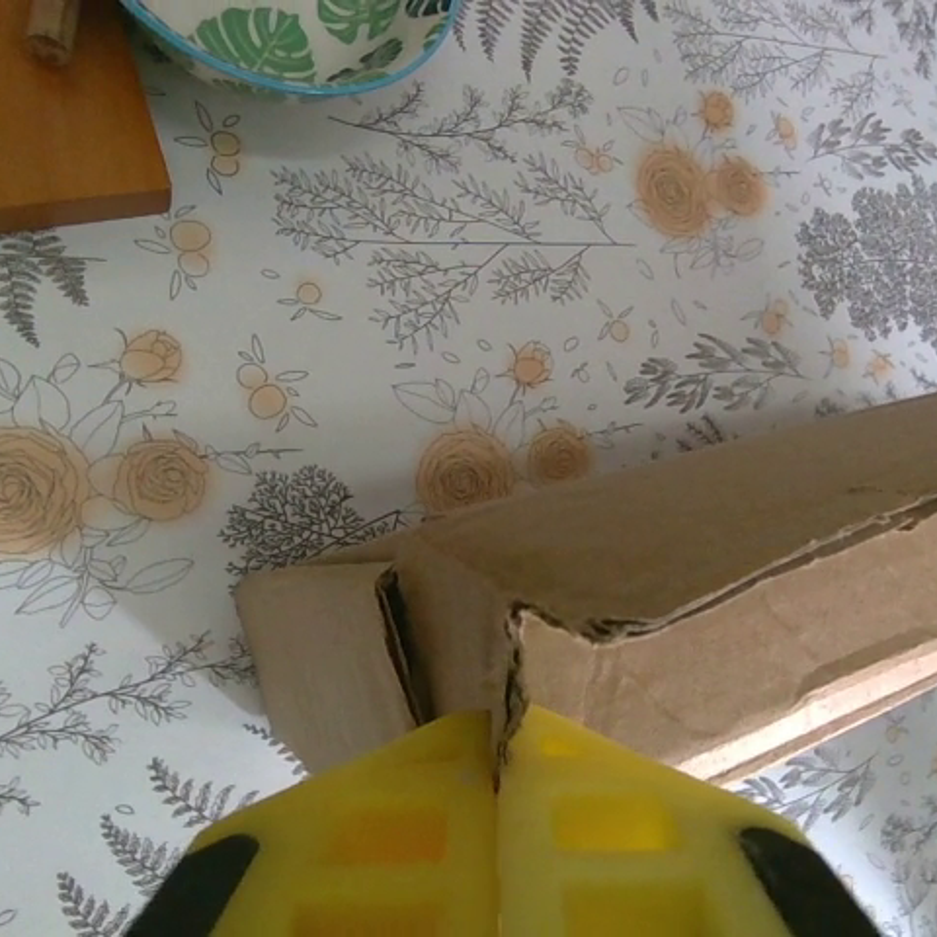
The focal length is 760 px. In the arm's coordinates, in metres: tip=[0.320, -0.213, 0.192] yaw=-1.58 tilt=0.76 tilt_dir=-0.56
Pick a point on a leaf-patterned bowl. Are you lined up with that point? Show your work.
Leaf-patterned bowl: at (280, 47)
Spot straight below the gripper: (287, 671)
Gap right in the picture ~ -0.006 m
Gap up in the picture ~ 0.212 m
Picture right, in the arm's axes = (cos(yaw), sin(yaw)) = (cos(-1.58), sin(-1.58)) = (-0.009, -1.000)
Picture up, in the arm's axes = (-sin(yaw), cos(yaw)) = (1.000, -0.009)
Move = gap right * picture right + gap up * picture up = -0.006 * (-0.009, -1.000) + 0.212 * (1.000, -0.009) = (0.212, 0.004) m
New position = tip + move = (0.320, -0.213) + (0.212, 0.004) = (0.532, -0.209) m
Distance to move = sqrt(0.212**2 + 0.004**2) = 0.212 m
Lined up (within 0.02 m)? 0.212 >= 0.02, so no
